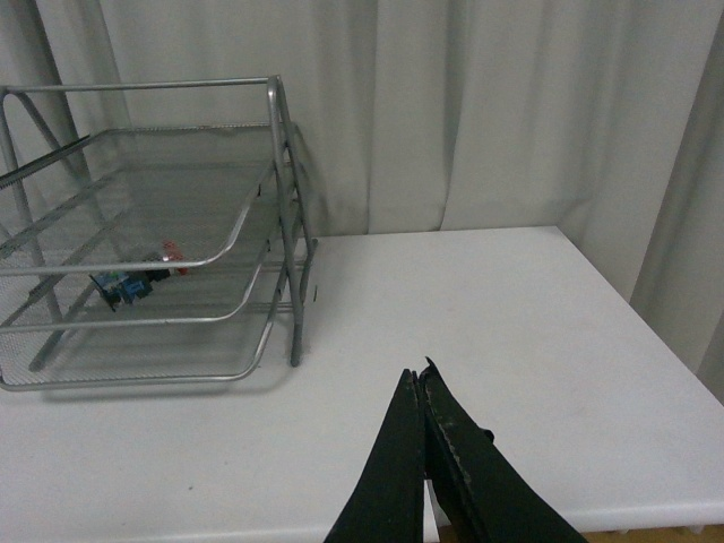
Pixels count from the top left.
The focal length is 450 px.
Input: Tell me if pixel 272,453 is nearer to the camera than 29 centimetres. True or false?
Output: false
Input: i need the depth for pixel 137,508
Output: ~0.348 metres
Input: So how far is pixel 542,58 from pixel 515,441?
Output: ~0.479 metres
